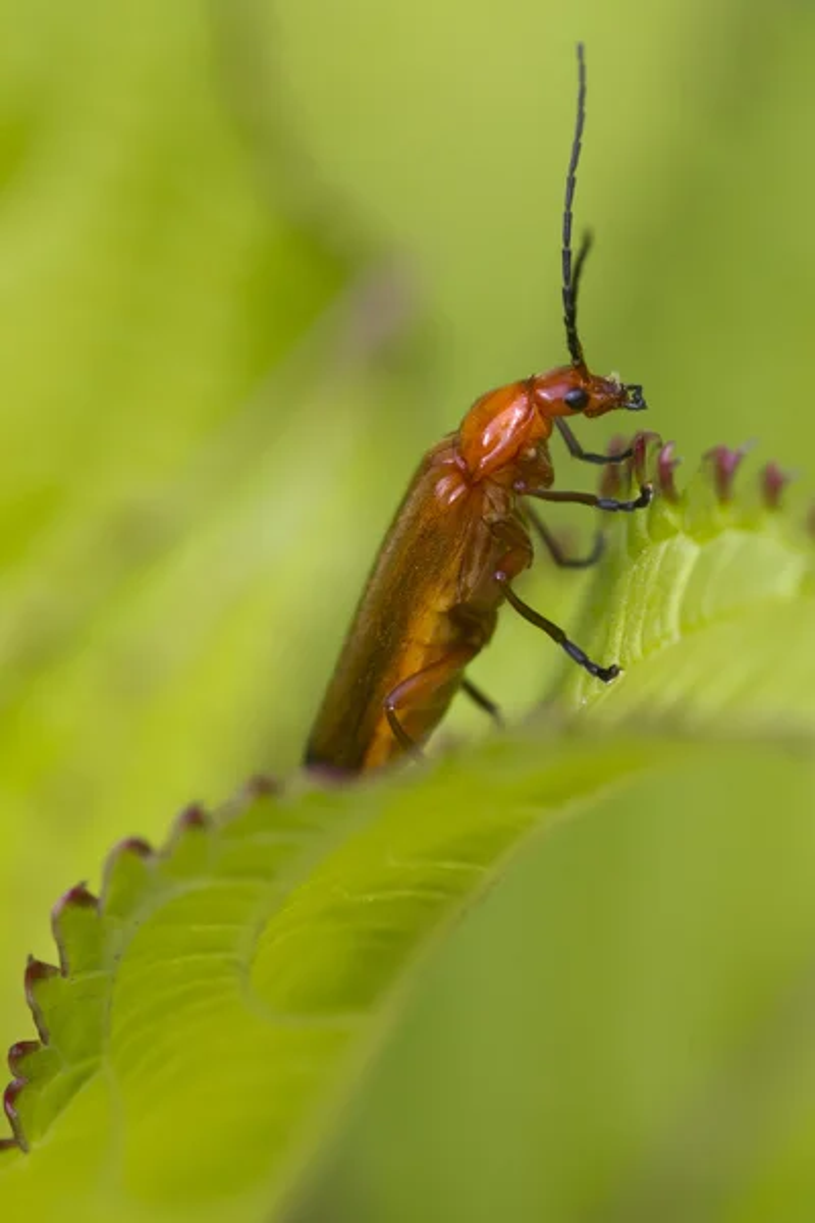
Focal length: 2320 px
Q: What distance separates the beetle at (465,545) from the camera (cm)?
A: Maybe 3.9 cm.
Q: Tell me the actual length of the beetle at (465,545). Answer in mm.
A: around 13 mm
